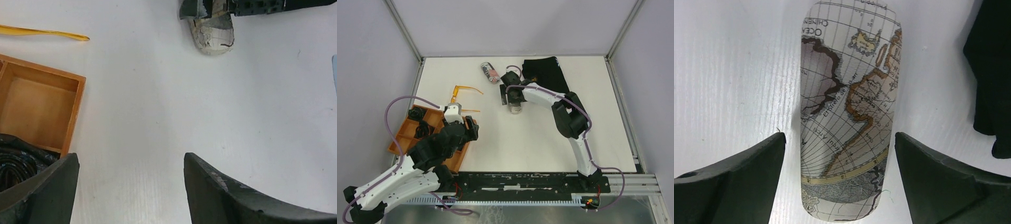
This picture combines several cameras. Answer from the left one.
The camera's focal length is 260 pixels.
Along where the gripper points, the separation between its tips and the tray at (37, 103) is 0.142 meters.
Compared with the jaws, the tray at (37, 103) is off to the left.
